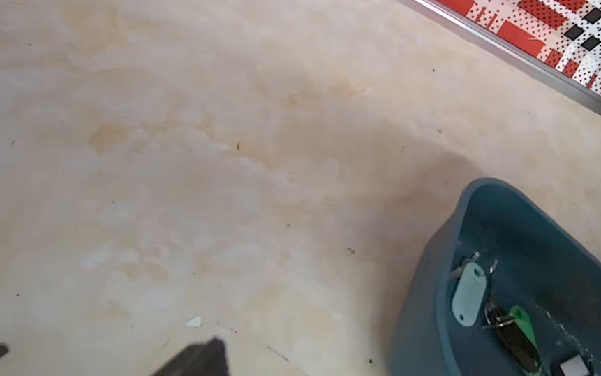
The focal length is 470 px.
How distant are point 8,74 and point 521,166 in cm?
38.9

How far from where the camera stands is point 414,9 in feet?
1.533

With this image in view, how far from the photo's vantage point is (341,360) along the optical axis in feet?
1.009

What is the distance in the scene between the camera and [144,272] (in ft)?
0.964

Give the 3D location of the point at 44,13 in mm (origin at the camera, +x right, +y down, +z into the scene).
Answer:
(-149, -102, 331)

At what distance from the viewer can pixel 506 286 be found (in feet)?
1.157

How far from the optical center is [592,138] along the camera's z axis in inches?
19.28

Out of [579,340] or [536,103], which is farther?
[536,103]

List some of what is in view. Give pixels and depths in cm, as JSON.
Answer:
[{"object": "box", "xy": [431, 353], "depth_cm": 24.1}]

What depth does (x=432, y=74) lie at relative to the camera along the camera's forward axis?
1.423 ft

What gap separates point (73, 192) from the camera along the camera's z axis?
0.978 feet

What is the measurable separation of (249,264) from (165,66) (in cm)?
13.6

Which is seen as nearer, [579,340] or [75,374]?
[75,374]

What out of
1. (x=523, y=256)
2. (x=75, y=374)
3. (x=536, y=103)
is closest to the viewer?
(x=75, y=374)

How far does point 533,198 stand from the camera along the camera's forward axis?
418 millimetres

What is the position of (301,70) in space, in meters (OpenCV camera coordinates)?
(0.002, -0.088, 0.381)

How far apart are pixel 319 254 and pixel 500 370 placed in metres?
0.150

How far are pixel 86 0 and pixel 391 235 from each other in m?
0.251
